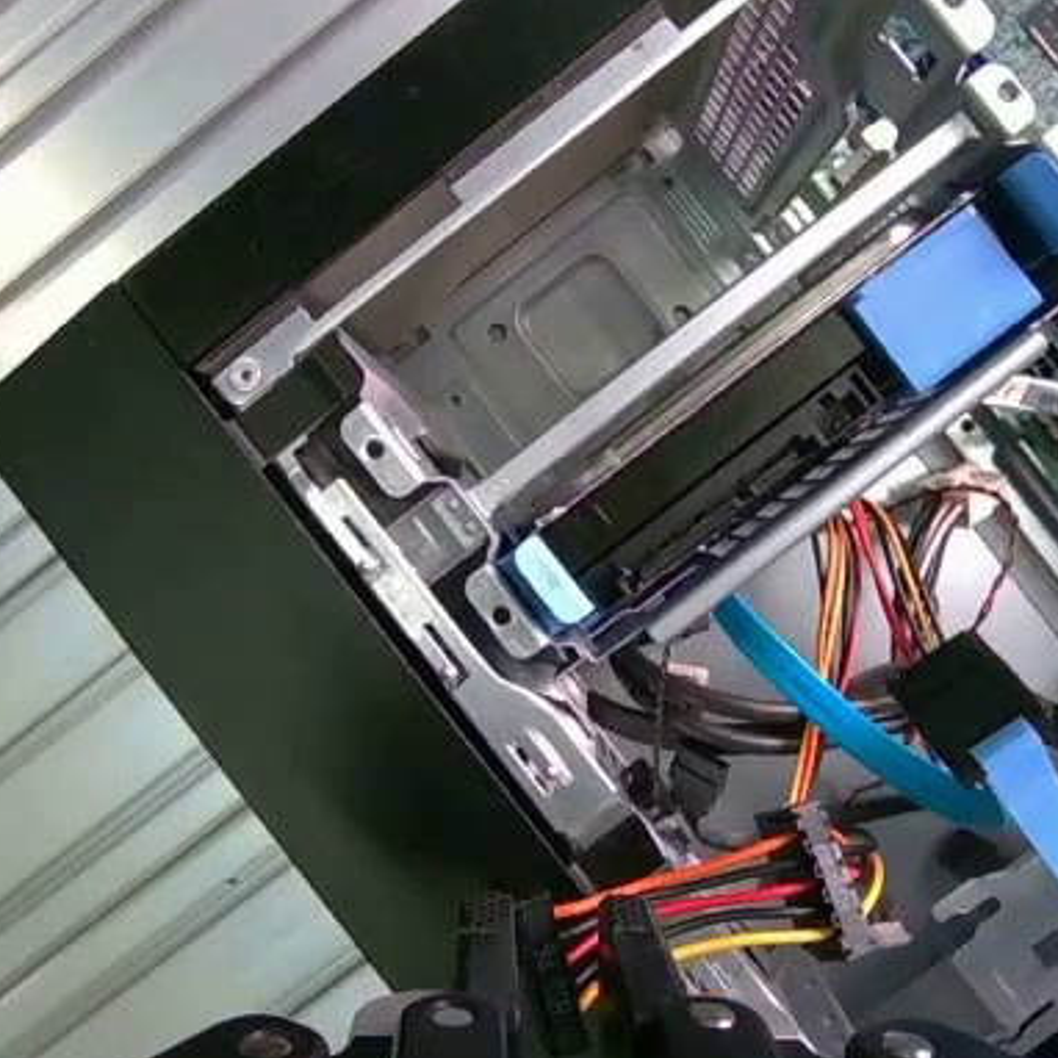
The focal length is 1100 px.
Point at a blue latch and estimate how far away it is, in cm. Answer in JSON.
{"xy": [945, 283], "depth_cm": 18.4}
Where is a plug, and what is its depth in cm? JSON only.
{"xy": [560, 979], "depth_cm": 16.7}
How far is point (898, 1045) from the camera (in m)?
0.102
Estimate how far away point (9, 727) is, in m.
0.363
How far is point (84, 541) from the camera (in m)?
0.179
